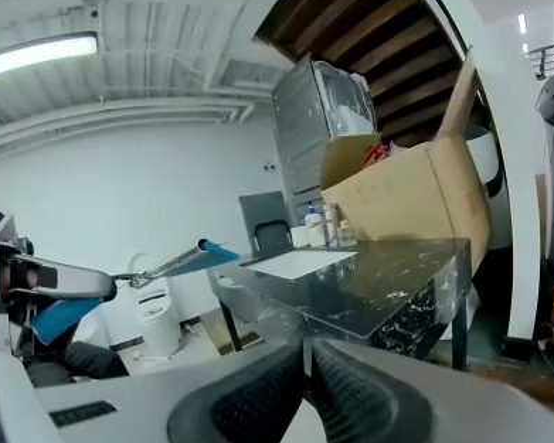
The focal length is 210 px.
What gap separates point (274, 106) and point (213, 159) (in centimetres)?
155.7

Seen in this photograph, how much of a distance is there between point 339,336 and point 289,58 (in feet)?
8.317

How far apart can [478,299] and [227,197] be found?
288.9 centimetres

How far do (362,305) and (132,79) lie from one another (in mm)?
3156

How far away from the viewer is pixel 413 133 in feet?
7.474

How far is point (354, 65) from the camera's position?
1864mm

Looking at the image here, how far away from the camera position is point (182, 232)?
102.50 inches

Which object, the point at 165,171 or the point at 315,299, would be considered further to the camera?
the point at 165,171

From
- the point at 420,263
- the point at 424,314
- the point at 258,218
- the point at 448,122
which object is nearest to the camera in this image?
the point at 424,314

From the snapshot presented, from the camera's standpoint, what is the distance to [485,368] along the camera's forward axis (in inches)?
19.69

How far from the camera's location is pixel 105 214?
221.6cm

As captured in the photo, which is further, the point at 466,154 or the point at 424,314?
the point at 466,154

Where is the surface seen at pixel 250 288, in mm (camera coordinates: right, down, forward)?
(-70, 167, 527)

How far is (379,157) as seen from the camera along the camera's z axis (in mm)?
830

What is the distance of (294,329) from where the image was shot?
36.0 cm

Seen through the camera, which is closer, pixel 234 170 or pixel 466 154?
pixel 466 154

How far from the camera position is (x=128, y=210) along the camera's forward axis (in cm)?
234.2

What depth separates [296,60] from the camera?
1.986m

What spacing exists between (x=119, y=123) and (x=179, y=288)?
2.144 metres

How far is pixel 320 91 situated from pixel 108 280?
1436 mm

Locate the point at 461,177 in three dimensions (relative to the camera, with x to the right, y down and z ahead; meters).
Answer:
(0.596, -0.155, 0.547)

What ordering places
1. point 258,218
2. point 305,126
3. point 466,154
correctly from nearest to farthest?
point 466,154 < point 305,126 < point 258,218

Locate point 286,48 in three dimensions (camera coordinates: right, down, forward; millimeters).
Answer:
(56, -1816, 1928)
